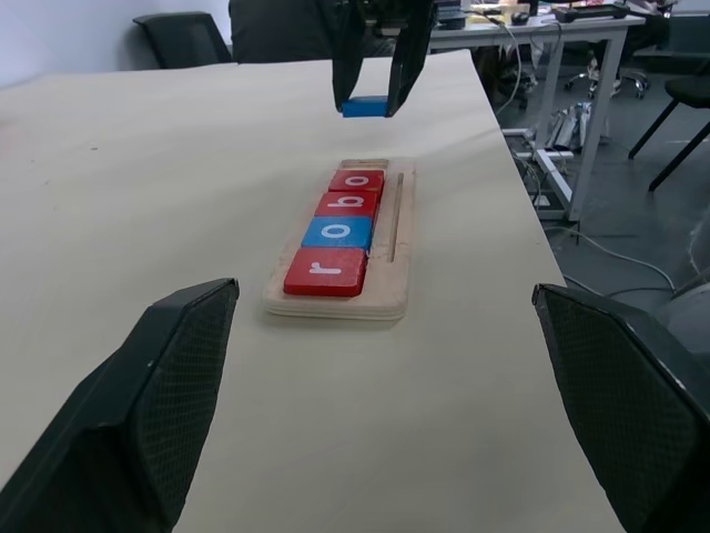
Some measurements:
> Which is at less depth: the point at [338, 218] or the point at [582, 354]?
the point at [582, 354]
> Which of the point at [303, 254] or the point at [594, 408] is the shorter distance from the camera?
the point at [594, 408]
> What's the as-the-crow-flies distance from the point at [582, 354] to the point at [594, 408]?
approximately 0.010m
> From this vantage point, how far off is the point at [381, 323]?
approximately 0.168m
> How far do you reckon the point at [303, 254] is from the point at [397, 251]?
approximately 0.042m
